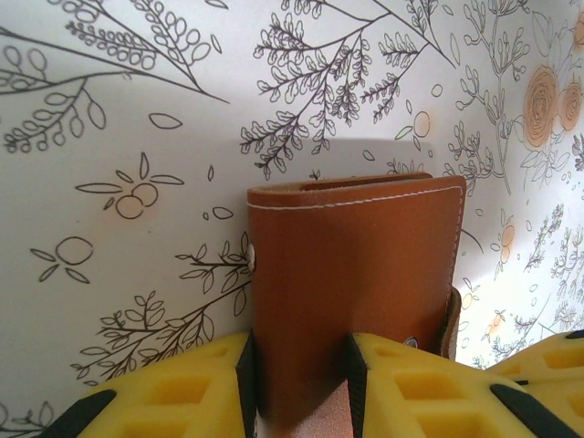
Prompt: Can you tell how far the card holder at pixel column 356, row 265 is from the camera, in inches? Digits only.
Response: 3.4

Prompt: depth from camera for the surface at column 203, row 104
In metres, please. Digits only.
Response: 0.077

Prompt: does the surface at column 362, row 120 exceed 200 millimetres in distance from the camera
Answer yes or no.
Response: no

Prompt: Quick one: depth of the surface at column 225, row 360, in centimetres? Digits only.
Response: 7.4

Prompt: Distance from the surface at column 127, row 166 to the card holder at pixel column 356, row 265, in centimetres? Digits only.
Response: 5.6

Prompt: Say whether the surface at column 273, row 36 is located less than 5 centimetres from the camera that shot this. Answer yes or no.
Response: no

